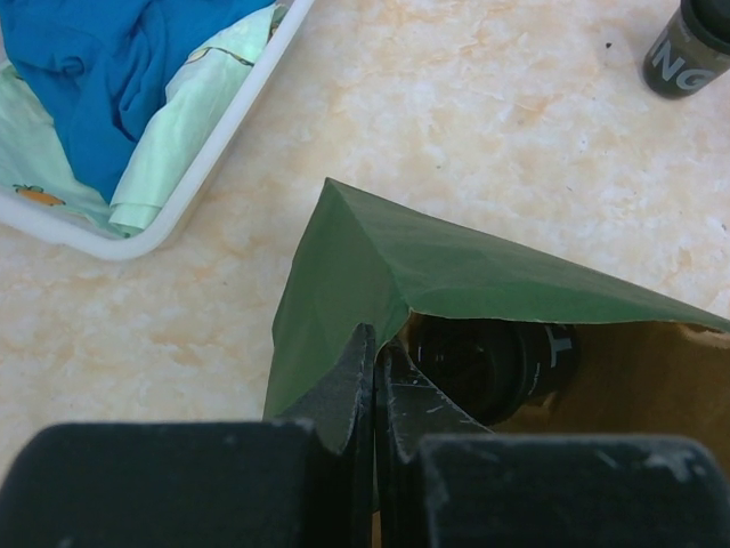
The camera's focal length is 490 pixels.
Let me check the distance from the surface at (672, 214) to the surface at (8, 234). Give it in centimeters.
61.4 centimeters.

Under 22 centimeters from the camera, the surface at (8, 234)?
No.

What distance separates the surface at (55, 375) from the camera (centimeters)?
40.3 centimeters.

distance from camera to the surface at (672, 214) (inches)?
18.6 inches.

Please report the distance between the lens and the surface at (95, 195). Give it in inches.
16.1 inches.

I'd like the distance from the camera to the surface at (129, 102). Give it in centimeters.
36.3 centimeters.

